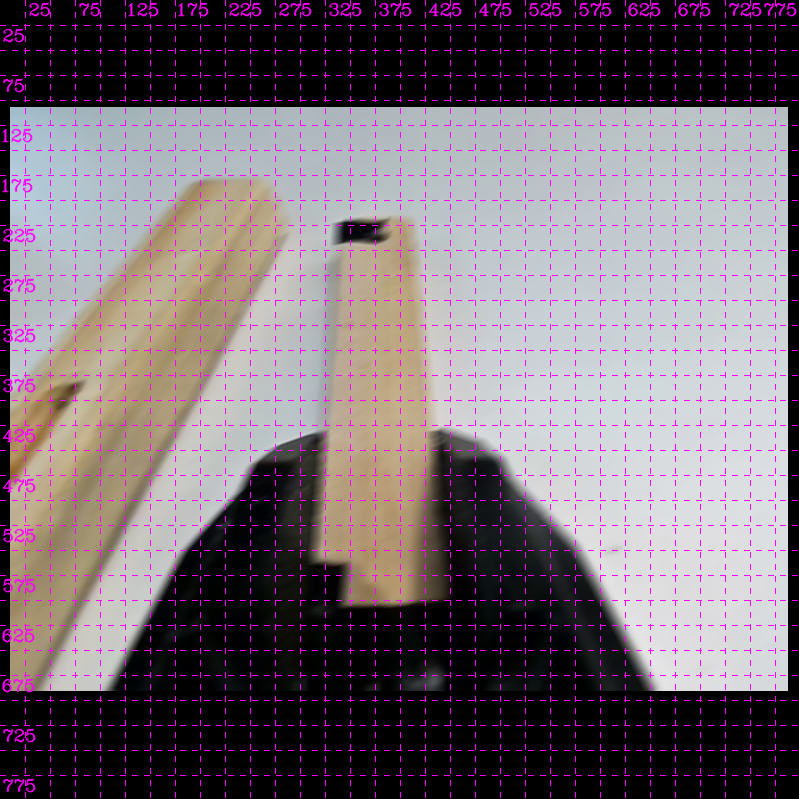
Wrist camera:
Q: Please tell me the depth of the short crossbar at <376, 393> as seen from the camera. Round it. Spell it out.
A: ten centimetres
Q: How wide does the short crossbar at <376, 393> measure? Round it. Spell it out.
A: three centimetres
